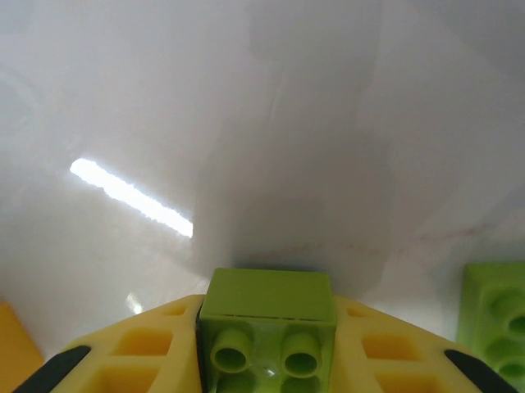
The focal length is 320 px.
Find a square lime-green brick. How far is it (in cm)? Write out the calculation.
Location: (268, 321)
Edges: (201, 330), (334, 330)
Size in the image = 334 - 201 = 133 px
Physical size ≈ 3.0 cm
Distance from the camera = focal length · physical size / size in the image = 320 · 3.0 / 133 = 7.2 cm
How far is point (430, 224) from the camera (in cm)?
8.3
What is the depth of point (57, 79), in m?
0.079
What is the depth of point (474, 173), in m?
0.076
